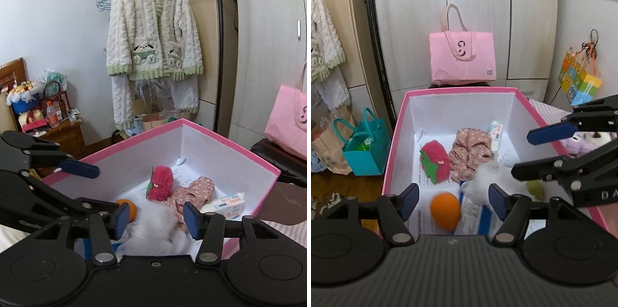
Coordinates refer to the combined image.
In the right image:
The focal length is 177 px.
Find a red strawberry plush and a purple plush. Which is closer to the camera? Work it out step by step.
Red strawberry plush: at (437, 161), depth ≈ 26.1 cm
Purple plush: at (578, 144), depth ≈ 29.7 cm
Depths: 26.1 < 29.7
Closer: red strawberry plush
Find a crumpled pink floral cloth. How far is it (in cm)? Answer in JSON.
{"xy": [470, 151], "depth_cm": 27.1}
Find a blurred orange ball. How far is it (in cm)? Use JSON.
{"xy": [445, 210], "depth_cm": 20.8}
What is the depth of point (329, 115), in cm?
87.4
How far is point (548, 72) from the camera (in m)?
1.010
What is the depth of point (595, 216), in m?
0.123
